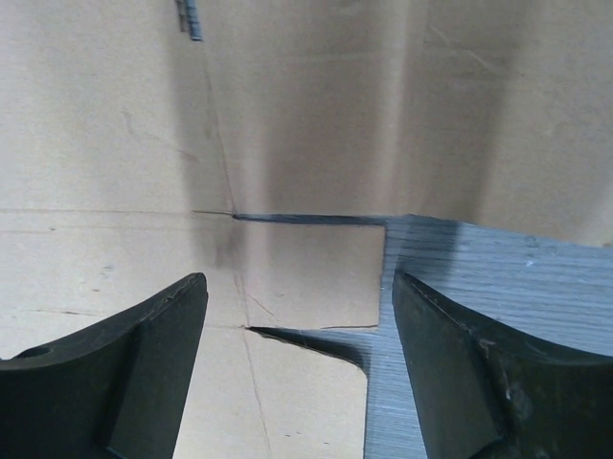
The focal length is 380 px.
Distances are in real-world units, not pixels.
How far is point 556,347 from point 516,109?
0.070 m

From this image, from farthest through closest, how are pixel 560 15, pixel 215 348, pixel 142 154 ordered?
1. pixel 215 348
2. pixel 142 154
3. pixel 560 15

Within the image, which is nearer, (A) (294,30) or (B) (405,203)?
(A) (294,30)

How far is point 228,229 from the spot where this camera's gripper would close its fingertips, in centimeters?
3.3

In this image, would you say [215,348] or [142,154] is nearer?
[142,154]

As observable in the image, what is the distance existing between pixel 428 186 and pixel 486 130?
24 mm

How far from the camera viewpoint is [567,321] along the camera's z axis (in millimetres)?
145

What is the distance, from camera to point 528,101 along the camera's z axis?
0.107 m

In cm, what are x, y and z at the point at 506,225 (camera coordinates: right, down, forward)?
(7.0, -0.3, 12.8)

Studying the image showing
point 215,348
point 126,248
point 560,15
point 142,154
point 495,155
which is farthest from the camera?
point 215,348

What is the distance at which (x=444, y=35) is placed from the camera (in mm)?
102

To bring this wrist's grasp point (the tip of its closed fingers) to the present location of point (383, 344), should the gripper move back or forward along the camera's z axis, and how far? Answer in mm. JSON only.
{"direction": "forward", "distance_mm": 19}

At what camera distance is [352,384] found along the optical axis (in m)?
0.186

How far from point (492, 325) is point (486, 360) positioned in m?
0.019

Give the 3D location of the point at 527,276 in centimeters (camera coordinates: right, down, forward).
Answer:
(8.3, 1.6, 13.7)

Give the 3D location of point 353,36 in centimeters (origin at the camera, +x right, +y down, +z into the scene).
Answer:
(1.5, -5.6, 10.6)

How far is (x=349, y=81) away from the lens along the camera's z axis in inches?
4.44

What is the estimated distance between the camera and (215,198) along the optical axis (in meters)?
0.143

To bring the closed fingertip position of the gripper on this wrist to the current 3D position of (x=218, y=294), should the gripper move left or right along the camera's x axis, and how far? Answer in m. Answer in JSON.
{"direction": "left", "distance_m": 0.035}

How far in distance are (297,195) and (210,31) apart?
59mm

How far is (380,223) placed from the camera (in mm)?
137

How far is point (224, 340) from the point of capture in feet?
0.613

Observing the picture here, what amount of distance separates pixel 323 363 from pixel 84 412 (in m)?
0.129

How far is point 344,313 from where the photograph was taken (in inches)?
6.41

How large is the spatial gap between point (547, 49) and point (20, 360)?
0.141 m

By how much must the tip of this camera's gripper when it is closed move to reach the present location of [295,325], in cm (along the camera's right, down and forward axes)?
(-0.1, 2.4, 2.3)

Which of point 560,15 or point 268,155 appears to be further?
point 268,155
